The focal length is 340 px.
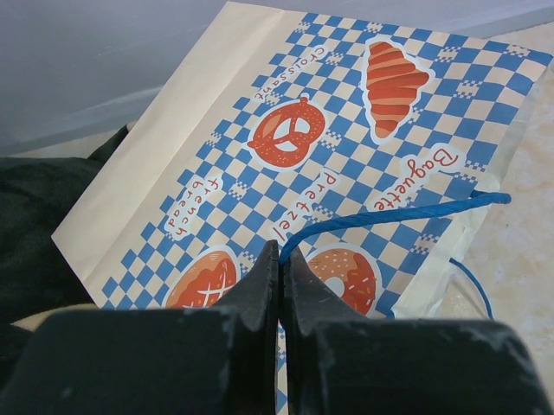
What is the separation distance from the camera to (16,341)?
255 millimetres

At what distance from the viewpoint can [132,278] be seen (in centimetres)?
24.5

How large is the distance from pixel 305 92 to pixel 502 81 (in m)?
0.122

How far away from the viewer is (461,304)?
0.367 m

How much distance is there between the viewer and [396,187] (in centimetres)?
19.4

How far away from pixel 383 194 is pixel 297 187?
55mm

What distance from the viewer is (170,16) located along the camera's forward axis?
36.6cm

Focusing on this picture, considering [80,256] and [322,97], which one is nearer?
[322,97]

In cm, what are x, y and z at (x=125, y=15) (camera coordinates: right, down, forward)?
(-16.4, -20.4, 35.3)

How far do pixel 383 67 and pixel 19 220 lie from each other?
32.2 centimetres

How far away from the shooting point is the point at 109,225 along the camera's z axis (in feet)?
0.903

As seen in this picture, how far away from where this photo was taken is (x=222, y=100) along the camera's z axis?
0.909 ft

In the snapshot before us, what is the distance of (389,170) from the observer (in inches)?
7.86

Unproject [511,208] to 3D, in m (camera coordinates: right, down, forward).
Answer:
(0.263, 0.001, 0.383)

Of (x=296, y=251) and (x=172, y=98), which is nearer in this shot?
(x=296, y=251)

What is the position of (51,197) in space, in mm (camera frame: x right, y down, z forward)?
(-216, -10, 314)

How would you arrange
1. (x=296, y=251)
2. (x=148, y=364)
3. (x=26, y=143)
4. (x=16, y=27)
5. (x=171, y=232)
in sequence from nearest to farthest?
(x=148, y=364), (x=296, y=251), (x=171, y=232), (x=16, y=27), (x=26, y=143)

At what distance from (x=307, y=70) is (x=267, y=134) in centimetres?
5.9

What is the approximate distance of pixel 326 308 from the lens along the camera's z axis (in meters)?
0.081

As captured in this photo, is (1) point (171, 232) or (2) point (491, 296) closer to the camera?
(1) point (171, 232)

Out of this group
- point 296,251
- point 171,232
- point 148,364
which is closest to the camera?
point 148,364

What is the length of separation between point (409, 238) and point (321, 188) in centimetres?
6.2

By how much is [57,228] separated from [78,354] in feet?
1.063
